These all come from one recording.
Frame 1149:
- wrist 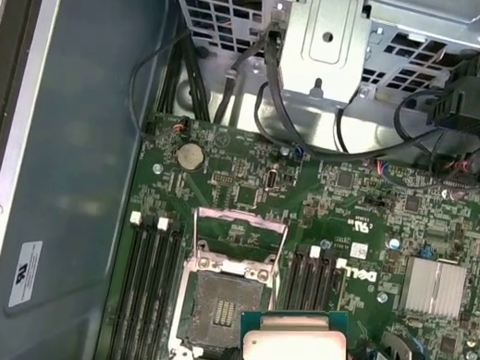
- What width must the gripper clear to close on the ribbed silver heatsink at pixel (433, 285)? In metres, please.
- 0.046 metres
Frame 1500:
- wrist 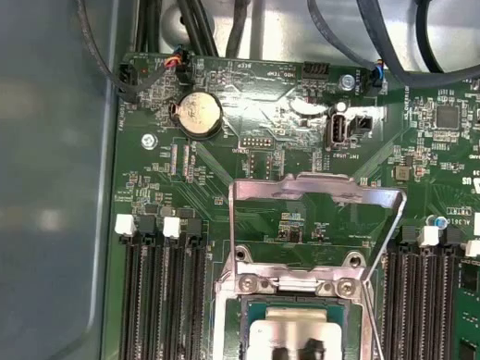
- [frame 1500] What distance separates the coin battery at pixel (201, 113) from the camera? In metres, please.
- 0.174 metres
